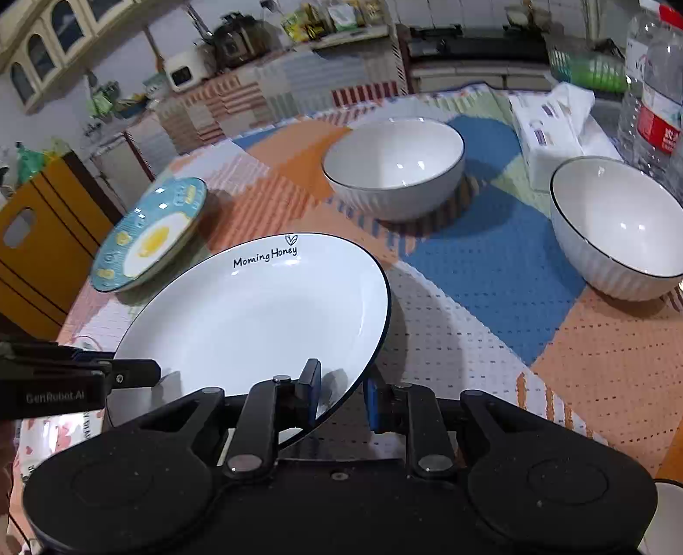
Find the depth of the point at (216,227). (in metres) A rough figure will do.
Estimated at 0.36 m.
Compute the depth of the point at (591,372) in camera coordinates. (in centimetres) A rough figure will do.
It's roughly 15 cm from the lens.
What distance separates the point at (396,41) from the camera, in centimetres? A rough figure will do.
Depth: 91 cm.
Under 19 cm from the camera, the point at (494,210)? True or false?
False
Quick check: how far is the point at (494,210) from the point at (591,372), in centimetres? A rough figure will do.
16 cm
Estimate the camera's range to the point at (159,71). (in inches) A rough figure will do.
I'd say 53 in.
